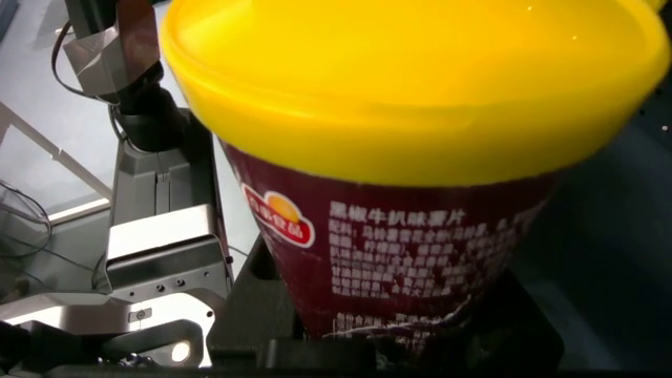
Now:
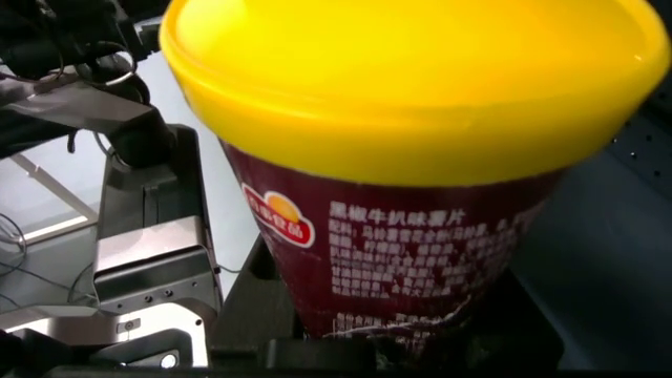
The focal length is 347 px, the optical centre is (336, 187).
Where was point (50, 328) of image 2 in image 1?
[62, 316]
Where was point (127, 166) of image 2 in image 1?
[139, 151]
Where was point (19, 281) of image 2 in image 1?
[45, 262]
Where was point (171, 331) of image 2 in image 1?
[182, 322]
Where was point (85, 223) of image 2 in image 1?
[107, 204]
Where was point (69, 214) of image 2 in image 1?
[93, 196]
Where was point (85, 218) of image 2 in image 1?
[107, 200]
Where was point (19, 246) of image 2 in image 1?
[46, 226]
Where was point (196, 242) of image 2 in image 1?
[208, 231]
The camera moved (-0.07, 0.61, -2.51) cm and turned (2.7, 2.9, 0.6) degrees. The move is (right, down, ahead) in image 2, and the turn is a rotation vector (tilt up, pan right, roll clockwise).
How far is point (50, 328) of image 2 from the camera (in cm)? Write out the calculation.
In image 1: (62, 316)
Lens distortion: small
Without the rotation = (62, 316) rotated by (-2.7, -2.9, -0.6) degrees = (28, 344)
Shift in x = 28 - 50 = -22 px
Pixels from centre = 28 - 336 = -308 px
Depth = (focal length * move right - pixels from centre * move ahead) / shift = (347 * (-0.07) - (-308) * (-2.51)) / (-22) = (-24.29 - 773.08) / (-22) = -797.37 / (-22) = 36.2 cm
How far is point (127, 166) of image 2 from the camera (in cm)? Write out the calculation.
In image 1: (139, 151)
Lens distortion: small
Without the rotation = (139, 151) rotated by (-2.7, -2.9, -0.6) degrees = (116, 169)
Shift in x = 116 - 127 = -11 px
Pixels from centre = 116 - 336 = -220 px
Depth = (focal length * move right - pixels from centre * move ahead) / shift = (347 * (-0.07) - (-220) * (-2.51)) / (-11) = (-24.29 - 552.2) / (-11) = -576.49 / (-11) = 52.4 cm
